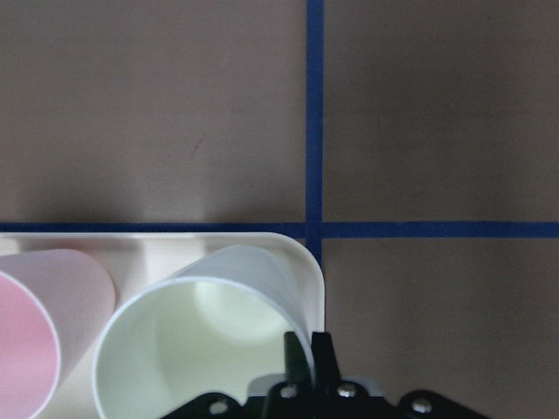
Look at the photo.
| camera depth of the point at [472, 216] | 24.5 centimetres. |
| depth reading for the point at [293, 322] | 13.9 centimetres. |
| closer: the point at [486, 161] or the point at [150, 390] | The point at [150, 390]. |
| distant one of the point at [188, 329], the point at [198, 155] | The point at [198, 155]. |
| estimated 3D distance, the point at [150, 390] to the point at [188, 329] | 4.0 centimetres. |
| the point at [293, 322]–the point at [198, 155] distance | 13.6 centimetres. |
| the point at [147, 92] range from camera | 23.8 centimetres. |
